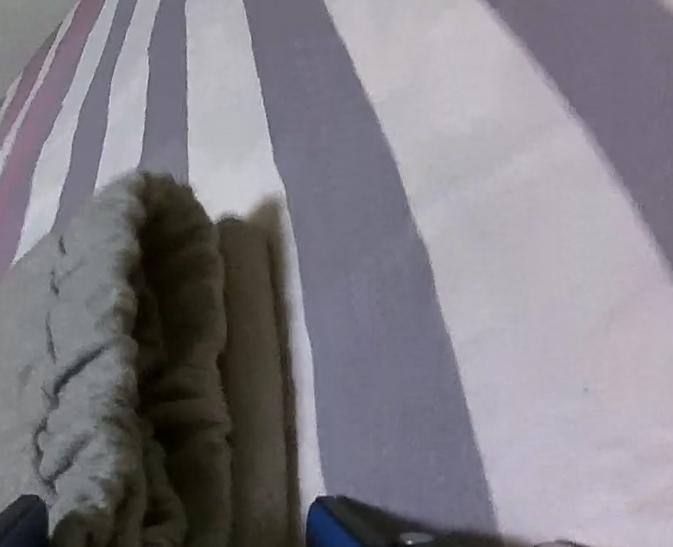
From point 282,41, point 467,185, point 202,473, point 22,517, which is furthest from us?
point 282,41

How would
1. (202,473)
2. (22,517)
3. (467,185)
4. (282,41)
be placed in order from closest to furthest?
(22,517) → (202,473) → (467,185) → (282,41)

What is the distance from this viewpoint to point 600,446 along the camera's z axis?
0.354 ft

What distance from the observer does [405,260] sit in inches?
6.51

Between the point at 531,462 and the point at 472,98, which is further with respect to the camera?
the point at 472,98

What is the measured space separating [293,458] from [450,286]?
5.5cm

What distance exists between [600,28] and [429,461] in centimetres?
12.7

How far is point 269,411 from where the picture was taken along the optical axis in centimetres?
15.4

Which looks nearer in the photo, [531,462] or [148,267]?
[531,462]

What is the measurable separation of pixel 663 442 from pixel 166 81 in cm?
35.6

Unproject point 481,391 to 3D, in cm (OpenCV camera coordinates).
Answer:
(3.1, 2.4, 13.1)

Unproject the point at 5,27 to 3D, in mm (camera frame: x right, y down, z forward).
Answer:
(-1008, -837, 1766)

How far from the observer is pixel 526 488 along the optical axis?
0.368ft

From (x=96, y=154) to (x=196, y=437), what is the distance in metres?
0.32

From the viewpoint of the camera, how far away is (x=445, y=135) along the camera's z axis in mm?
182

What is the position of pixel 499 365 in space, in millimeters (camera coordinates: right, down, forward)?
(35, 18, 132)

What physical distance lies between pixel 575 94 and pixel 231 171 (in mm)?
145

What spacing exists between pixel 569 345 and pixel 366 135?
4.24 inches

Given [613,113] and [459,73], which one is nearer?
[613,113]

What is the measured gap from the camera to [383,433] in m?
0.14

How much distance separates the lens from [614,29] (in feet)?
0.52

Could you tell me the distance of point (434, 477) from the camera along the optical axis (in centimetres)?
12.5

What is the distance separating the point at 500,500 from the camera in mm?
114
